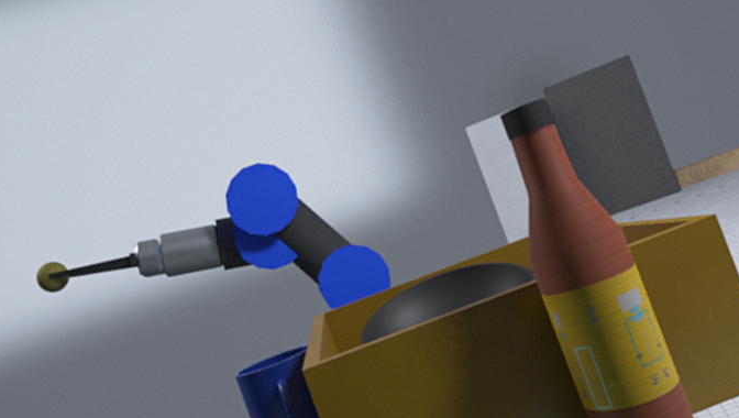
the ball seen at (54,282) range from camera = 94.9 centimetres.
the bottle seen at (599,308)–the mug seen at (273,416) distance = 37.2 centimetres.
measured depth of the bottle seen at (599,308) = 44.8 centimetres.
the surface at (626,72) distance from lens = 211.3 centimetres.
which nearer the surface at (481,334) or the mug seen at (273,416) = The surface at (481,334).
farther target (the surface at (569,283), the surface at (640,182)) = The surface at (640,182).
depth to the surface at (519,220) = 213.2 centimetres.
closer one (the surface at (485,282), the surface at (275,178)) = The surface at (485,282).
